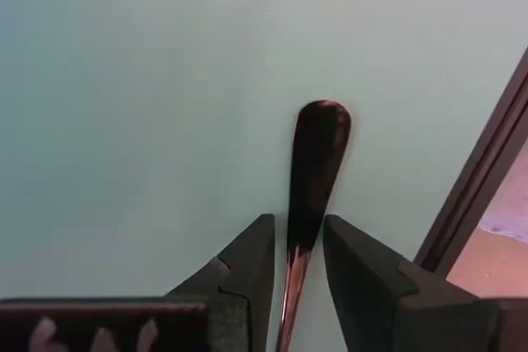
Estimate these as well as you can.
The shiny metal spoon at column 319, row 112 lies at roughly 0.089 m from the camera.
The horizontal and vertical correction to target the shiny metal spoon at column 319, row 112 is 0.003 m right and 0.040 m up.
